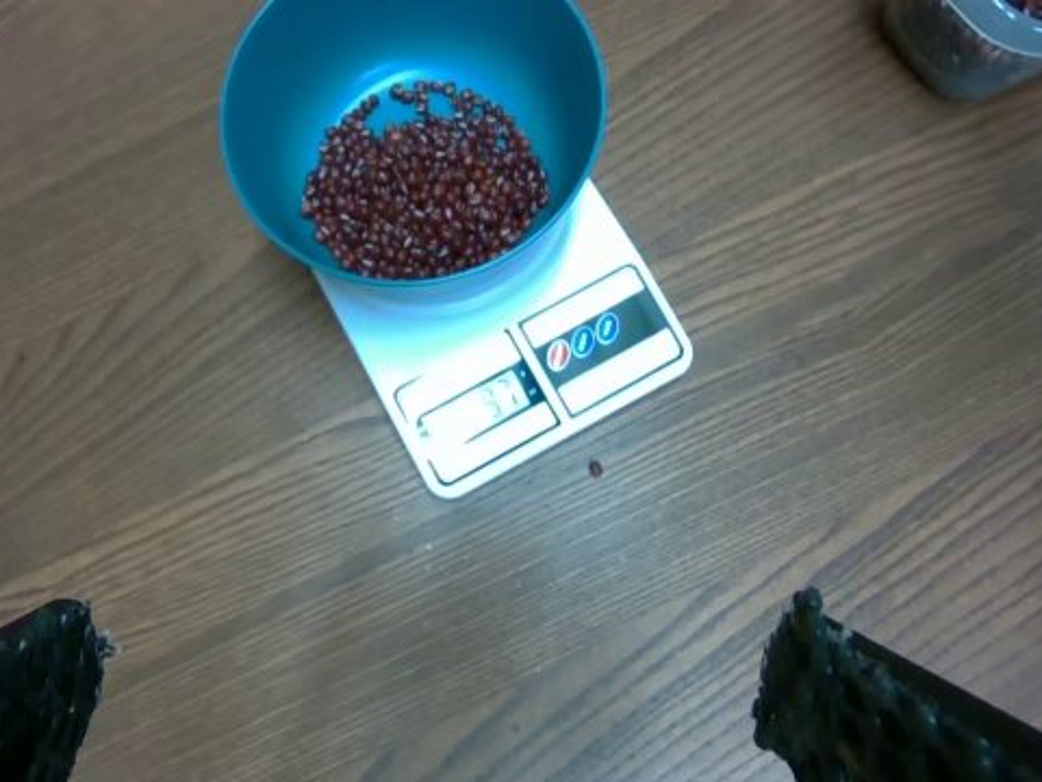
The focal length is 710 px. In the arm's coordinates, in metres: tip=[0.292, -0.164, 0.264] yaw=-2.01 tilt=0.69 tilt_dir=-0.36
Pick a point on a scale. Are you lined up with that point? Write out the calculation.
Scale: pixel (463, 326)
Going straight down, the gripper lands at: (475, 582)
Offset right in the image ≈ -0.005 m
Offset up in the image ≈ 0.128 m
Image right, in the arm's axes = (cos(yaw), sin(yaw)) = (cos(-2.01), sin(-2.01)) = (-0.425, -0.905)
Image up, in the arm's axes = (-sin(yaw), cos(yaw)) = (0.905, -0.425)
Move = offset right × image right + offset up × image up = -0.005 × (-0.425, -0.905) + 0.128 × (0.905, -0.425) = (0.118, -0.050) m
New position = tip + move = (0.292, -0.164) + (0.118, -0.050) = (0.410, -0.214) m
Length of the move = √(0.118² + (-0.050)²) = 0.128 m
Lined up (within 0.02 m)? 0.128 ≥ 0.02, so no
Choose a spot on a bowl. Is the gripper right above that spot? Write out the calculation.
Bowl: pixel (278, 98)
Going straight down, the gripper lands at: (475, 582)
Offset right in the image ≈ -0.093 m
Offset up in the image ≈ 0.229 m
Image right, in the arm's axes = (cos(yaw), sin(yaw)) = (cos(-2.01), sin(-2.01)) = (-0.425, -0.905)
Image up, in the arm's axes = (-sin(yaw), cos(yaw)) = (0.905, -0.425)
Move = offset right × image right + offset up × image up = -0.093 × (-0.425, -0.905) + 0.229 × (0.905, -0.425) = (0.247, -0.013) m
New position = tip + move = (0.292, -0.164) + (0.247, -0.013) = (0.539, -0.177) m
Length of the move = √(0.247² + (-0.013)²) = 0.247 m
Lined up (within 0.02 m)? 0.247 ≥ 0.02, so no
